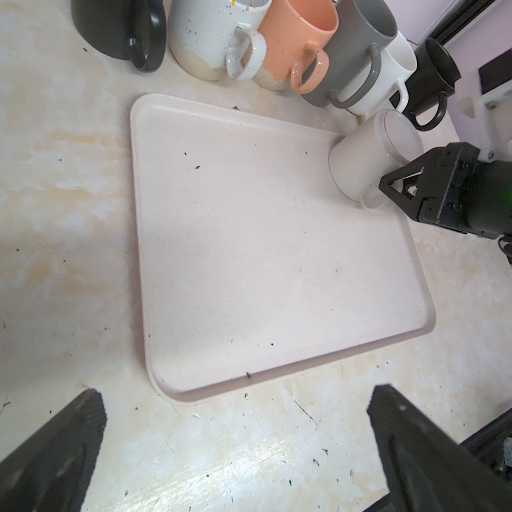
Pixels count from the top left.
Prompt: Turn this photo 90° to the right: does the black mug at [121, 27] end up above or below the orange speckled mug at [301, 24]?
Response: Above

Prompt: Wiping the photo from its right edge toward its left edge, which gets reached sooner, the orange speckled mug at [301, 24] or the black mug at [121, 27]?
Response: The orange speckled mug

